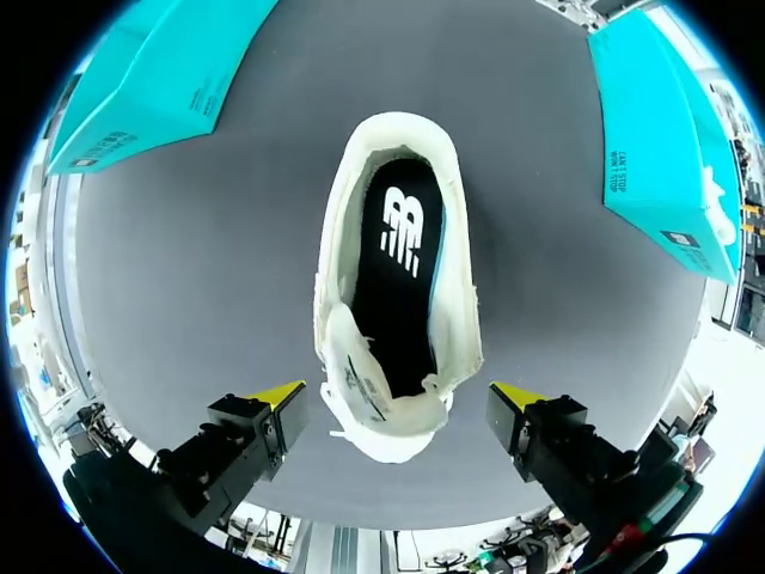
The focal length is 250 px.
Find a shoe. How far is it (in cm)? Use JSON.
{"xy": [397, 335], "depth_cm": 17.4}
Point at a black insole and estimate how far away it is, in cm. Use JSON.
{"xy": [402, 221], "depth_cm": 16.0}
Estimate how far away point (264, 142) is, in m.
0.17
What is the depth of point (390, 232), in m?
0.16
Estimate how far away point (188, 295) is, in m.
0.21
